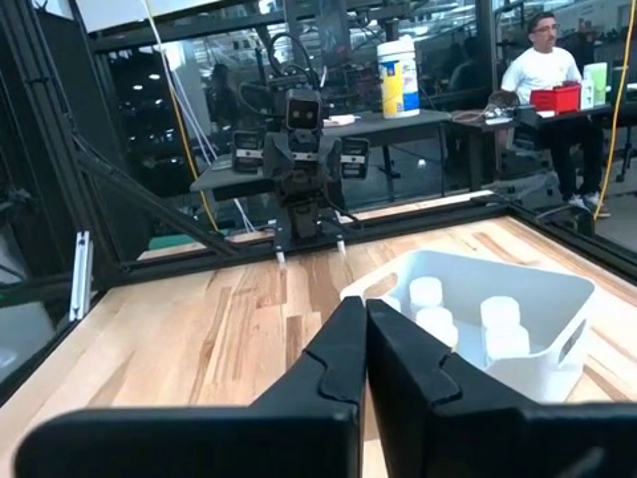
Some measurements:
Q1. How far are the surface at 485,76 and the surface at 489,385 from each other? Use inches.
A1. 145.2 in.

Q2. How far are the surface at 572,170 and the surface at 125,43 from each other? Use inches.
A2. 129.7 in.

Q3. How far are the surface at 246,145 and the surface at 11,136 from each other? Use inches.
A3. 92.6 in.

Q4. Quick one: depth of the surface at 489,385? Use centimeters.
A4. 6.2 cm.

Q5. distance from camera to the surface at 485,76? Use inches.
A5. 129.2 in.

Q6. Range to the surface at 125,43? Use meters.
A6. 3.267 m.

